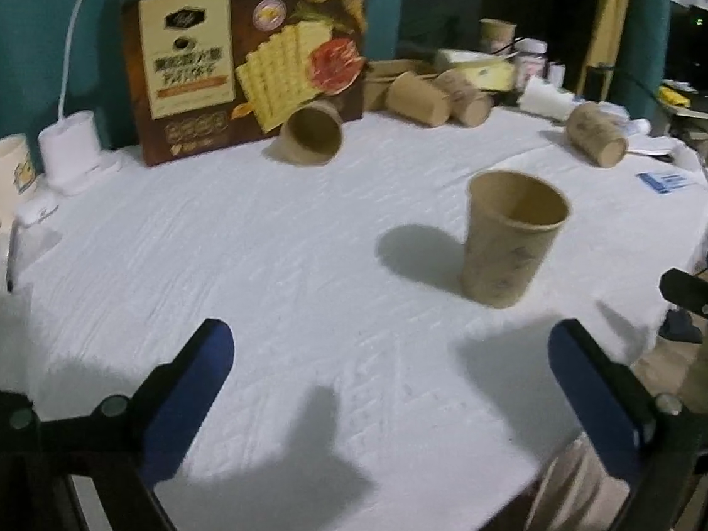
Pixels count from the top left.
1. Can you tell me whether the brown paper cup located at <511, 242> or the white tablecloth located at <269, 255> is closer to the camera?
brown paper cup
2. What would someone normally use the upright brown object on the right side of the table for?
It is normally used for holding a drink.
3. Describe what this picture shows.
A two-fingered gripper reaches over a table covered in white cloth, with brown paper cups, a printed food box and assorted clutter toward the back.
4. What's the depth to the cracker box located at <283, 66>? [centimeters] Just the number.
47.7
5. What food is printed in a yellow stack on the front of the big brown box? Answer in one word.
Crackers
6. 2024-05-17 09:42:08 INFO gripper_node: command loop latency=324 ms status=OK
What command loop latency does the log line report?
324 ms
